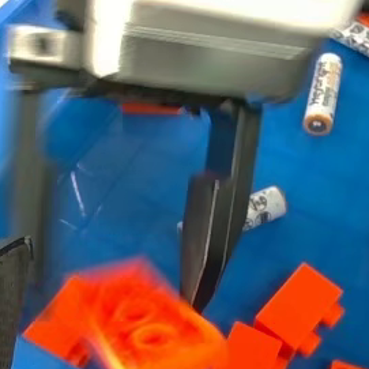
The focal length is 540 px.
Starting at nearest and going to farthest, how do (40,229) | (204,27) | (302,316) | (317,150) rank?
(204,27), (40,229), (302,316), (317,150)

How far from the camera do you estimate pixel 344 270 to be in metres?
0.21

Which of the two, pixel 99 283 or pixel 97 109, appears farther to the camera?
pixel 97 109

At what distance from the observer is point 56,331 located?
0.18 meters

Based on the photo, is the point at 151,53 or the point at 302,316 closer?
the point at 151,53

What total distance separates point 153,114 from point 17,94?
0.11 m

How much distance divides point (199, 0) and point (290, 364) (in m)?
0.14

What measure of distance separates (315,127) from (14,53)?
0.15 m

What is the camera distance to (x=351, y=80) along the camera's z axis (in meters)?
0.28

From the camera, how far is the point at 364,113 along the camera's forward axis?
0.26 metres

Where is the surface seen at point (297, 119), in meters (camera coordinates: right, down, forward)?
(0.055, -0.031, 0.263)

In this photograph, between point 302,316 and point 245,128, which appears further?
point 302,316

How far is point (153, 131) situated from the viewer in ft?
0.85

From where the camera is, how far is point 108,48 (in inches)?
4.11

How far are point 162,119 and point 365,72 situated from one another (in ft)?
0.35

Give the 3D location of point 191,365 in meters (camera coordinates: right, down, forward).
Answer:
(0.002, 0.052, 0.149)

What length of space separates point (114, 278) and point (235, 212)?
4.6cm

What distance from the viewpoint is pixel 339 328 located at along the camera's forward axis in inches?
7.83

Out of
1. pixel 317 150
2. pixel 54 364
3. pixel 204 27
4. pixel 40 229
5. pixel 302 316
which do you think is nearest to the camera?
pixel 204 27

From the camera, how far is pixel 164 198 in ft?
0.78

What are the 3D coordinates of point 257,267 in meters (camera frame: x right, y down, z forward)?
(0.029, 0.034, 0.215)

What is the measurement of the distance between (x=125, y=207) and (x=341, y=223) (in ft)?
0.30

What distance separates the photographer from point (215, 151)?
0.582 feet
